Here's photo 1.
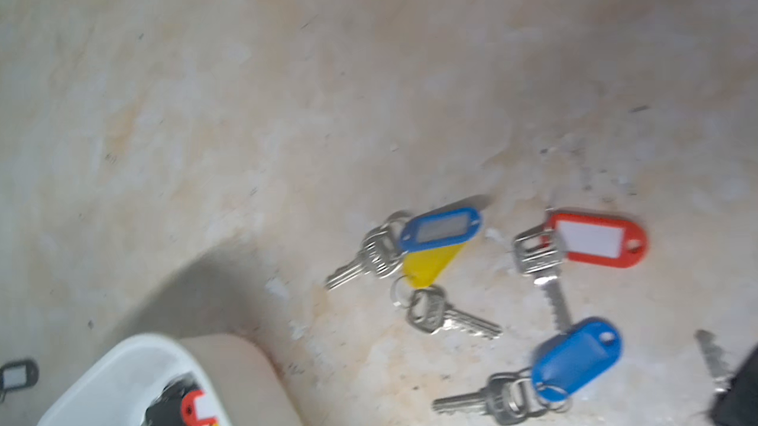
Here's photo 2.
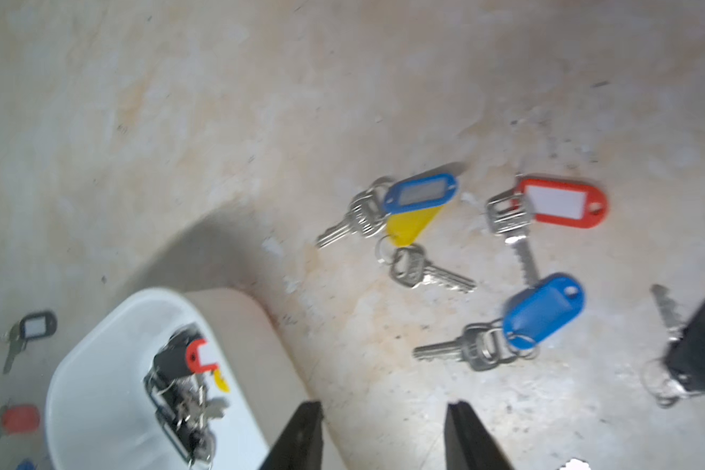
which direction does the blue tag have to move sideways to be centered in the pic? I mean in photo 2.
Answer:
left
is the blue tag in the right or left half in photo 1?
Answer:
right
